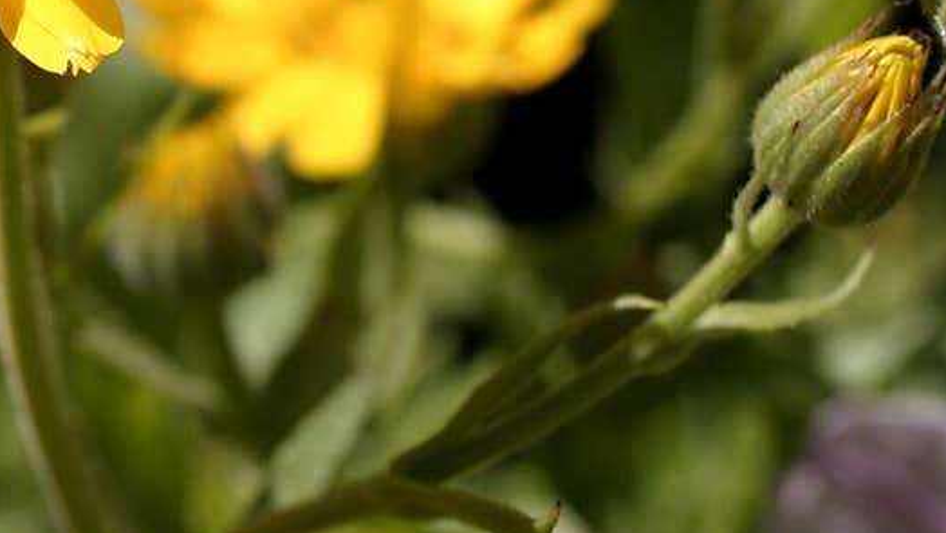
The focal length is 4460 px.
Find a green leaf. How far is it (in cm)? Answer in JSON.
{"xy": [526, 380], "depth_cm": 33.1}
